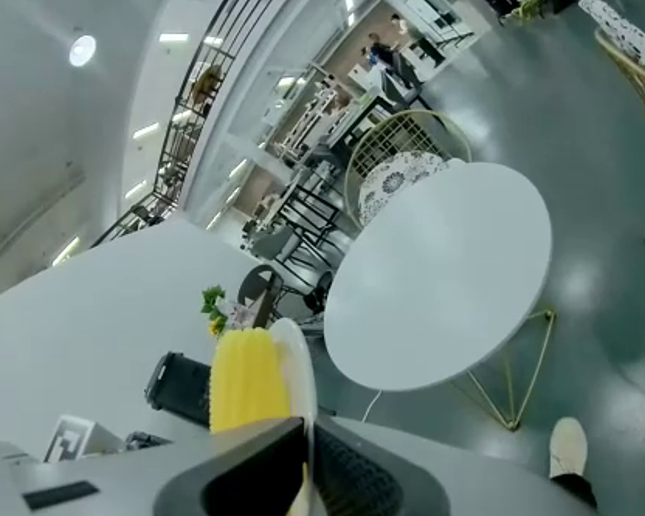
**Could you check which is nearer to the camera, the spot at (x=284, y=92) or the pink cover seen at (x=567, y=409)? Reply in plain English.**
I can't spot any pink cover.

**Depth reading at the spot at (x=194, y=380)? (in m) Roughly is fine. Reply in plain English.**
The spot at (x=194, y=380) sits 1.8m from the camera.

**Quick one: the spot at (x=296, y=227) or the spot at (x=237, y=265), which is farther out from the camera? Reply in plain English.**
Checking the spot at (x=237, y=265) against the spot at (x=296, y=227), the farther from the camera turns out to be the spot at (x=237, y=265).

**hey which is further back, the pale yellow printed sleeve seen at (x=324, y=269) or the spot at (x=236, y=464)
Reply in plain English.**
I can't answer that: there isn't a pale yellow printed sleeve in the photo.

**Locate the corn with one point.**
(x=247, y=378)

